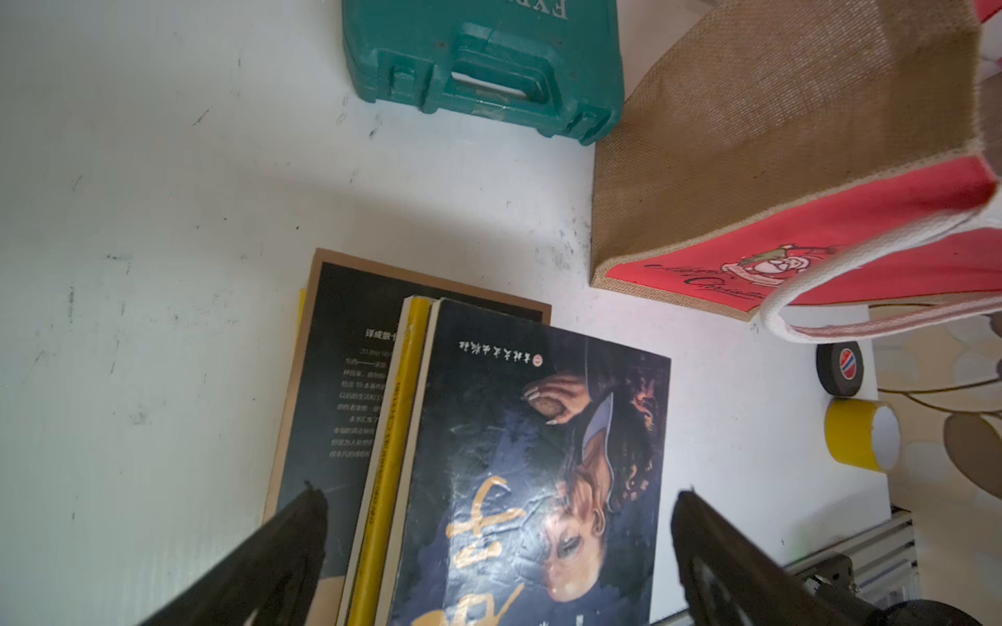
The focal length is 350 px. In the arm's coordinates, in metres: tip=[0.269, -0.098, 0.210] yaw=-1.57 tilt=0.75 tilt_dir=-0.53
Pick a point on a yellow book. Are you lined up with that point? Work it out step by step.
Yellow book: at (360, 596)
Where the gripper would land if it went straight down: (446, 464)
Error right in the image ≈ -0.028 m
Error up in the image ≈ -0.055 m
Image right, in the arm's axes = (cos(yaw), sin(yaw)) = (cos(-1.57), sin(-1.57)) = (0.001, -1.000)
Image up, in the arm's axes = (-sin(yaw), cos(yaw)) = (1.000, 0.001)
Move = error right × image right + error up × image up = -0.028 × (0.001, -1.000) + (-0.055) × (1.000, 0.001) = (-0.055, 0.028) m
Target = tip + move = (0.269, -0.098) + (-0.055, 0.028) = (0.214, -0.070) m
Distance to move = √((-0.055)² + 0.028²) = 0.062 m
Lined up (within 0.02 m)? 0.062 ≥ 0.02, so no
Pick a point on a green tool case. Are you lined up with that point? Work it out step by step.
Green tool case: at (520, 61)
Where the gripper would land if it went straight down: (446, 464)
Error right in the image ≈ 0.086 m
Error up in the image ≈ 0.280 m
Image right, in the arm's axes = (cos(yaw), sin(yaw)) = (cos(-1.57), sin(-1.57)) = (0.001, -1.000)
Image up, in the arm's axes = (-sin(yaw), cos(yaw)) = (1.000, 0.001)
Move = error right × image right + error up × image up = 0.086 × (0.001, -1.000) + 0.280 × (1.000, 0.001) = (0.280, -0.086) m
Target = tip + move = (0.269, -0.098) + (0.280, -0.086) = (0.549, -0.184) m
Distance to move = √(0.280² + (-0.086)²) = 0.293 m
Lined up (within 0.02 m)? 0.293 ≥ 0.02, so no
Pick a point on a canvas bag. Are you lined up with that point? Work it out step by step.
Canvas bag: at (795, 177)
Where the gripper would land if it went straight down: (446, 464)
Error right in the image ≈ 0.204 m
Error up in the image ≈ 0.143 m
Image right, in the arm's axes = (cos(yaw), sin(yaw)) = (cos(-1.57), sin(-1.57)) = (0.001, -1.000)
Image up, in the arm's axes = (-sin(yaw), cos(yaw)) = (1.000, 0.001)
Move = error right × image right + error up × image up = 0.204 × (0.001, -1.000) + 0.143 × (1.000, 0.001) = (0.143, -0.204) m
Target = tip + move = (0.269, -0.098) + (0.143, -0.204) = (0.412, -0.302) m
Distance to move = √(0.143² + (-0.204)²) = 0.249 m
Lined up (within 0.02 m)? 0.249 ≥ 0.02, so no
